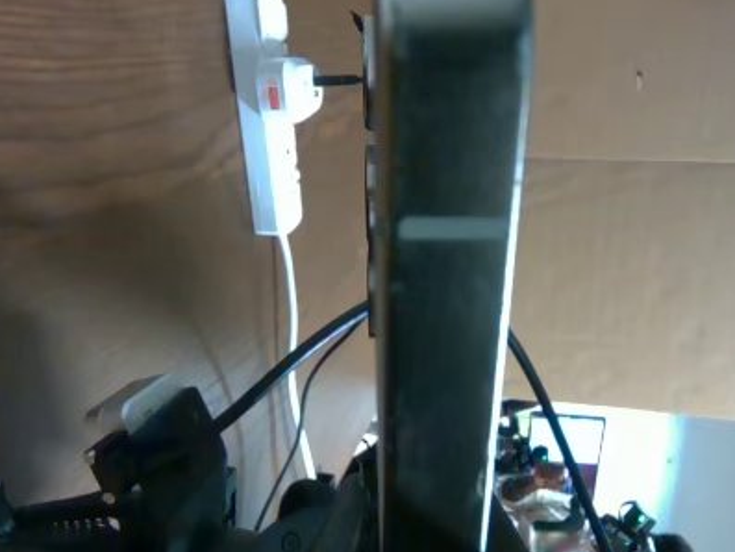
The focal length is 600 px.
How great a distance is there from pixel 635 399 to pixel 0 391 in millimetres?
894

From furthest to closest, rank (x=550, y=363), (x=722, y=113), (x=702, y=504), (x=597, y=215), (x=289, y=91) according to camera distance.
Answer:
(x=702, y=504) → (x=550, y=363) → (x=597, y=215) → (x=722, y=113) → (x=289, y=91)

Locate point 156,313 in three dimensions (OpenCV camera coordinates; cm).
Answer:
(-14.4, 2.7, 43.3)

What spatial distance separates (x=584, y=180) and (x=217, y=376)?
60.5 centimetres

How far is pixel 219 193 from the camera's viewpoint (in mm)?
498

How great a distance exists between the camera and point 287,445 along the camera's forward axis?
2.116ft

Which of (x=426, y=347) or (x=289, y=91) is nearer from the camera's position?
(x=426, y=347)

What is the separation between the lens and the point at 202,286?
1.592ft

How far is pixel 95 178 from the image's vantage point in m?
0.37

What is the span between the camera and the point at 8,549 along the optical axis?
0.981 feet

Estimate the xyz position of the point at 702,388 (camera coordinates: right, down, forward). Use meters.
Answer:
(0.533, 0.178, 0.898)

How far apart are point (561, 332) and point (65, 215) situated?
0.77 metres

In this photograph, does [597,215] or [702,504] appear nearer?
[597,215]

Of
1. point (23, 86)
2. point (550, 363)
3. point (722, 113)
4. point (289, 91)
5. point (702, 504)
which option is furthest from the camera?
point (702, 504)

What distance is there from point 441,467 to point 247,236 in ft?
1.64

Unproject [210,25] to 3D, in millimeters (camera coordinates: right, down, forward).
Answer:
(-117, -190, 475)

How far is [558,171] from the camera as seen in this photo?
0.87 meters

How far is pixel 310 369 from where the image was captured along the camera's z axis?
69.6 cm

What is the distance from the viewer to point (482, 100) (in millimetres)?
49

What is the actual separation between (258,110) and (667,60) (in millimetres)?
579

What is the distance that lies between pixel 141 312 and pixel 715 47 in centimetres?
76.4

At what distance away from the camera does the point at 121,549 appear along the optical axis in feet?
0.89
